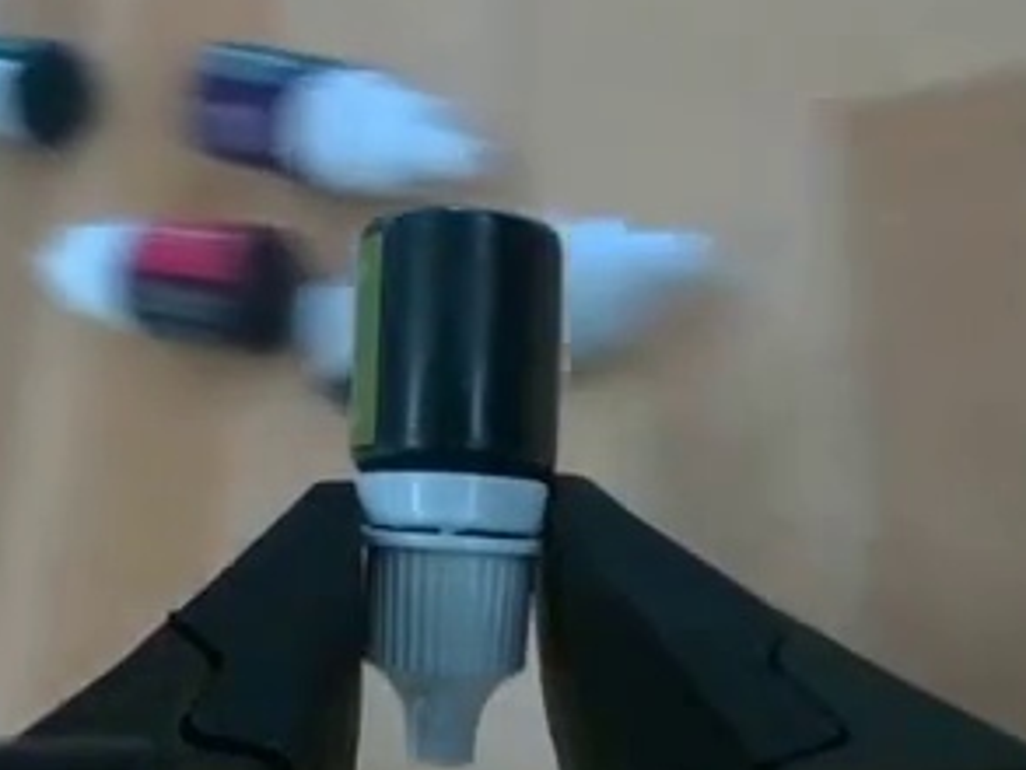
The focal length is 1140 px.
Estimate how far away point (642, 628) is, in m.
0.076
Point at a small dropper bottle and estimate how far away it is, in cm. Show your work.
Pixel: (460, 288)
Endpoints: (458, 211), (458, 764)
Apparent size = 764 - 211 = 553 px
Actual size: about 4.8 cm
Depth = focal length * actual size / apparent size = 1140 * 4.8 / 553 = 9.9 cm
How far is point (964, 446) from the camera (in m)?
0.120
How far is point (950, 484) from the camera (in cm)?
11.9
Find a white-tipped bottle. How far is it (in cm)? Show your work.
Pixel: (302, 117)
Endpoints: (326, 186), (355, 67)
Apparent size = sqrt((355 - 326)^2 + (186 - 67)^2) = 122 px
Actual size: about 1.7 cm
Depth = focal length * actual size / apparent size = 1140 * 1.7 / 122 = 15.9 cm
